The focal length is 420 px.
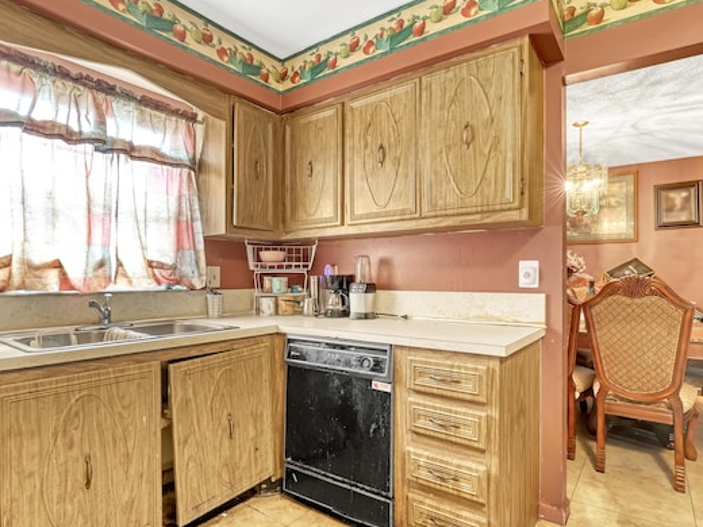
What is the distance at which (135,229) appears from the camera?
2.23 m

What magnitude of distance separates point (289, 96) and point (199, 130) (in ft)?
1.92

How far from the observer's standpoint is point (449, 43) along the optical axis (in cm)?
194

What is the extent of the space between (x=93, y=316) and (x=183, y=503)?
974 millimetres

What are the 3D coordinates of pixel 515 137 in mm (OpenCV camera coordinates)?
(697, -536, 1782)

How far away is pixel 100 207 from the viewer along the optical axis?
2090mm

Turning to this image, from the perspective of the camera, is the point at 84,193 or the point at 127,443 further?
the point at 84,193

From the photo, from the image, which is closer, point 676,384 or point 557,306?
point 557,306

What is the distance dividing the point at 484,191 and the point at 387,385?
0.95 metres

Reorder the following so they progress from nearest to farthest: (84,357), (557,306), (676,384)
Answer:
1. (84,357)
2. (557,306)
3. (676,384)

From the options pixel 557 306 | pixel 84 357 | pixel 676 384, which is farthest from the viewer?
pixel 676 384

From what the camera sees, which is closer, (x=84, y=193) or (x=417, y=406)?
(x=417, y=406)

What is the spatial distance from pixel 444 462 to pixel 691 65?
9.29 feet

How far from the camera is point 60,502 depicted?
1392 mm

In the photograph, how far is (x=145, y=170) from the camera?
2.26m

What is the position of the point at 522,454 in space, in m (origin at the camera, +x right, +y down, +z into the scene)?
(0.70, 0.78, 1.69)

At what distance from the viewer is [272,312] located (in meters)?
2.64

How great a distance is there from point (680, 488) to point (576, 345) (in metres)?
0.90

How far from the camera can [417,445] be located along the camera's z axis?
5.49 ft

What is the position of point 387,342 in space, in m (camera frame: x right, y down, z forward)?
(0.15, 0.33, 1.75)

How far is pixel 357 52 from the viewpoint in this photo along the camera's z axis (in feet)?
7.61

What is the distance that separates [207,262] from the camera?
2522mm

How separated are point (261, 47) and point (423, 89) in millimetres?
1121
